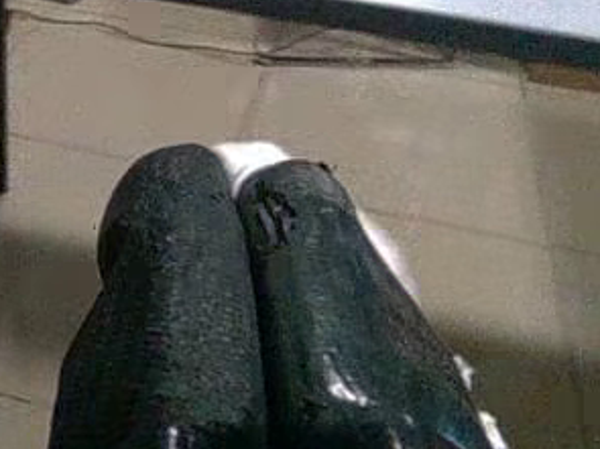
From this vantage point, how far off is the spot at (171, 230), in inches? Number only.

2.9

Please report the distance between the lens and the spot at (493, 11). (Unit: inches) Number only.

15.5

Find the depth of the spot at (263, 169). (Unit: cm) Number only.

9.2

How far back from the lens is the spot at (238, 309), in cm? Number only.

6.8

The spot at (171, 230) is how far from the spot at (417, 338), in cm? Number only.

2.3

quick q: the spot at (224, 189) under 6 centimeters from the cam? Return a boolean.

False

